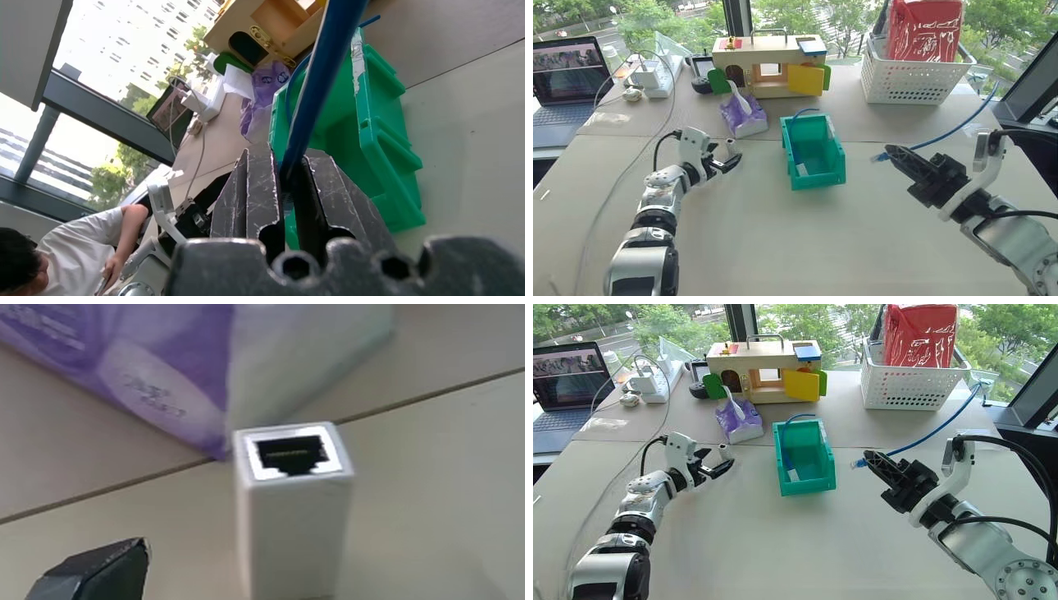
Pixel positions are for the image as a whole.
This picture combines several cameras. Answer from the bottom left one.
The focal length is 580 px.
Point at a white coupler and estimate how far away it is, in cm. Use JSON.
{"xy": [293, 512], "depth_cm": 11.1}
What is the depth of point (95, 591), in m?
0.078
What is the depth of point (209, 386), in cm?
13.9
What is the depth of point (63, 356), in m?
0.162
